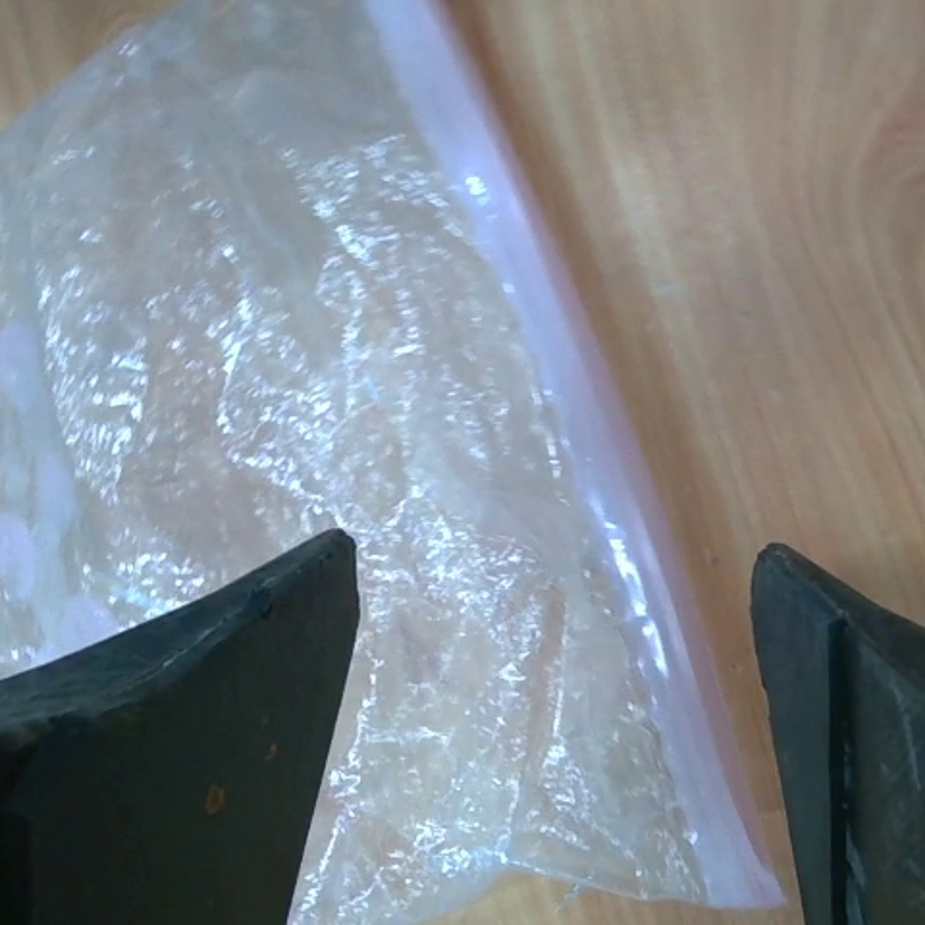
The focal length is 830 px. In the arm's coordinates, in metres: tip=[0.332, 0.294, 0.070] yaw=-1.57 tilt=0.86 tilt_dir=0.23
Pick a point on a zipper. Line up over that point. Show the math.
Zipper: pixel (548, 347)
Spot straight below the gripper: (596, 533)
Gap right in the image ~ -0.010 m
Gap up in the image ~ 0.040 m
Image right, in the arm's axes = (cos(yaw), sin(yaw)) = (cos(-1.57), sin(-1.57)) = (0.001, -1.000)
Image up, in the arm's axes = (-sin(yaw), cos(yaw)) = (1.000, 0.001)
Move = gap right * image right + gap up * image up = -0.010 * (0.001, -1.000) + 0.040 * (1.000, 0.001) = (0.040, 0.010) m
New position = tip + move = (0.332, 0.294) + (0.040, 0.010) = (0.372, 0.304) m
Length of the move = sqrt(0.040**2 + 0.010**2) = 0.041 m
Already lined up (within 0.02 m)? 0.041 >= 0.02, so no
